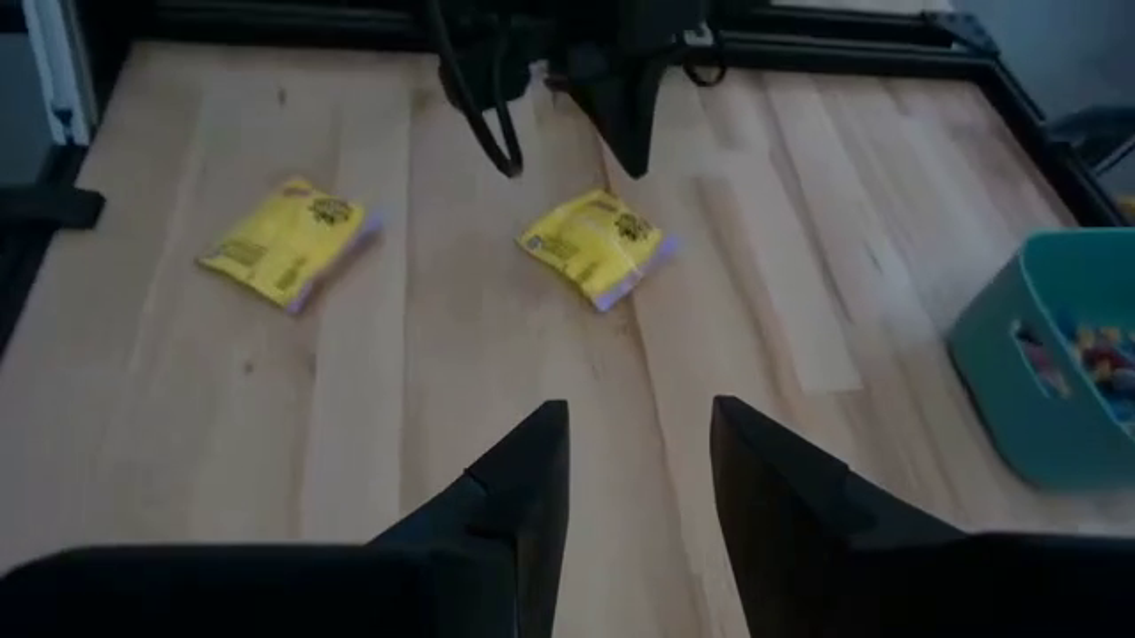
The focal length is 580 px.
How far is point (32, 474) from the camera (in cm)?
26.4
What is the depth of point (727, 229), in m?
0.405
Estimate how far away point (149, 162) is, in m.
0.363
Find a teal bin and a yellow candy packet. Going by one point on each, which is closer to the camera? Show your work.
Teal bin: at (1061, 442), depth ≈ 29.8 cm
Yellow candy packet: at (593, 240), depth ≈ 36.5 cm
Comparison: 29.8 < 36.5
Closer to the camera: teal bin
